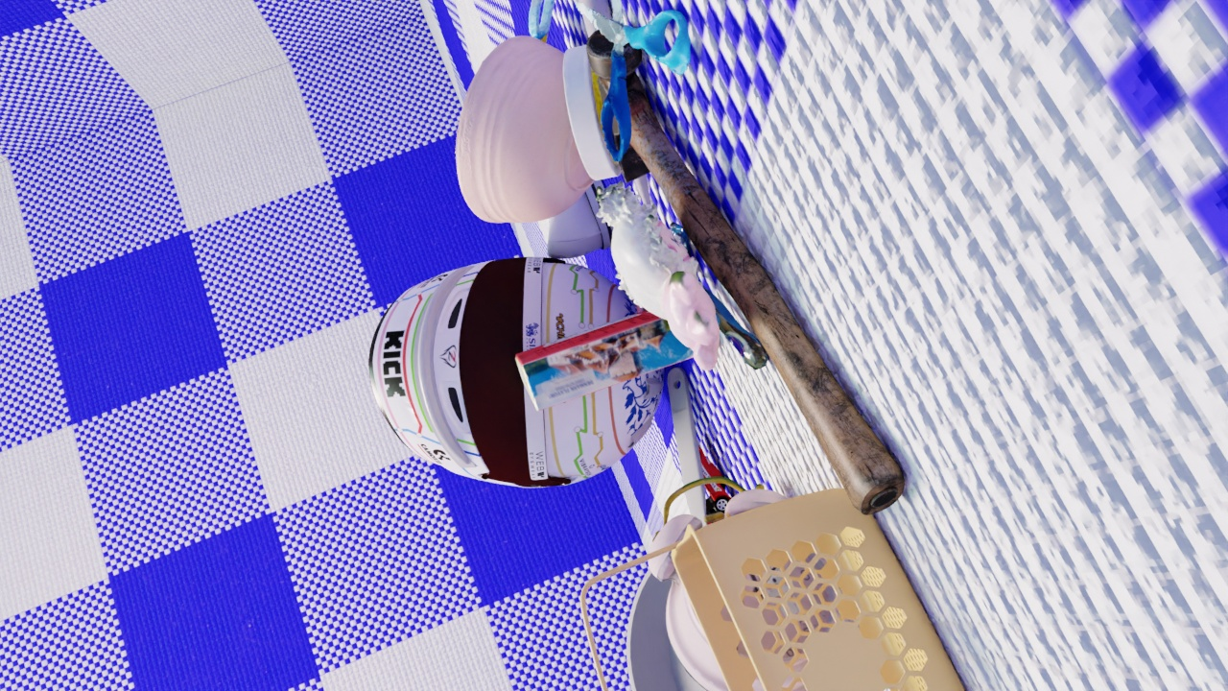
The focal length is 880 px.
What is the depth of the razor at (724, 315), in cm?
58.4
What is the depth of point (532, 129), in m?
0.672
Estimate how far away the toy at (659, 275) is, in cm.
49.1
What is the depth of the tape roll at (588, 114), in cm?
63.4
